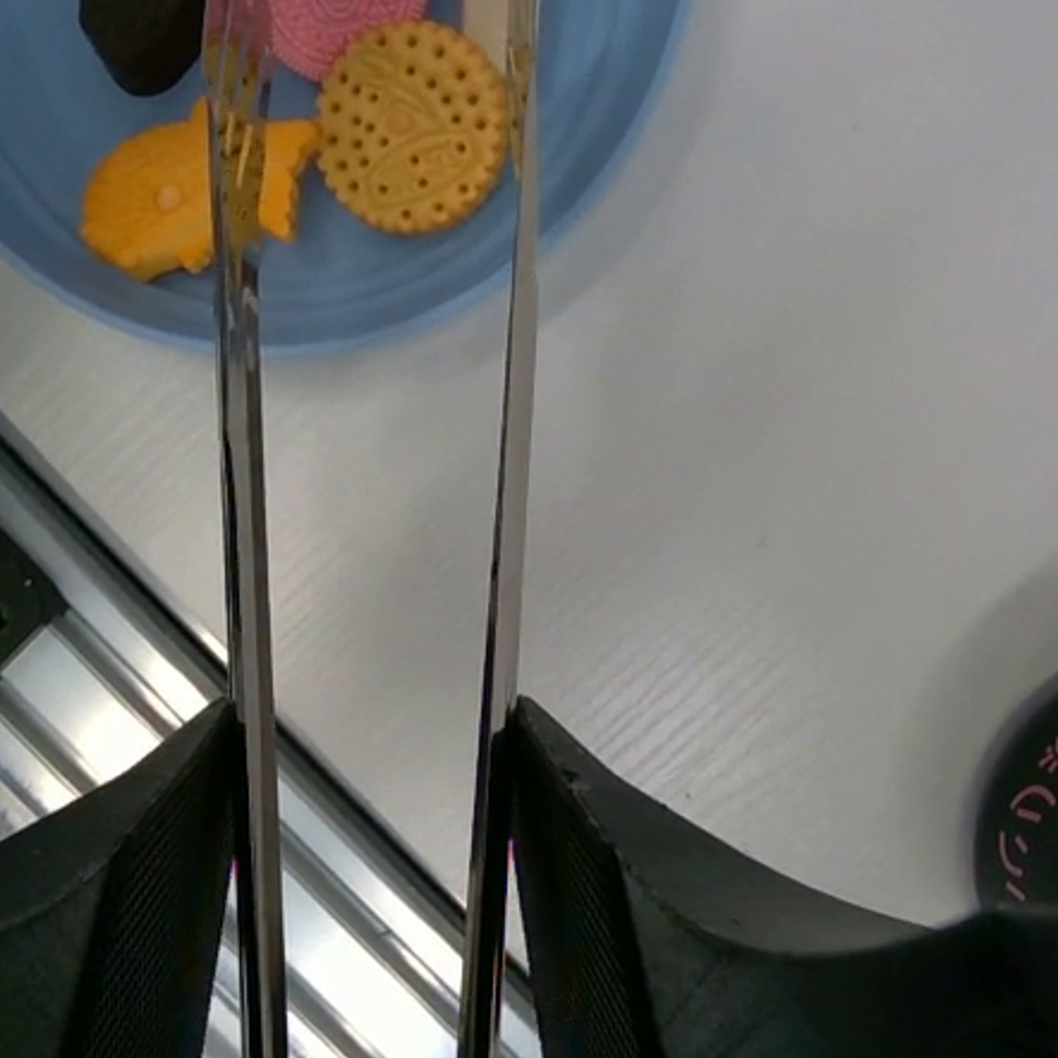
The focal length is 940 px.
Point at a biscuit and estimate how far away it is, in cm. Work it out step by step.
Pixel: (410, 101)
Edge pixels: (321, 128), (506, 128)
Size in the image = 506 − 321 = 185 px
Actual size ≈ 4.4 cm
Depth = focal length × actual size ÷ size in the image = 940 × 4.4 ÷ 185 = 22.4 cm
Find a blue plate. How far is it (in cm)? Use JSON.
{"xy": [5, 106], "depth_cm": 23.7}
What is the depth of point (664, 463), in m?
0.250
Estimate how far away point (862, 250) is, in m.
0.240
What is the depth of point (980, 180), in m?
0.236
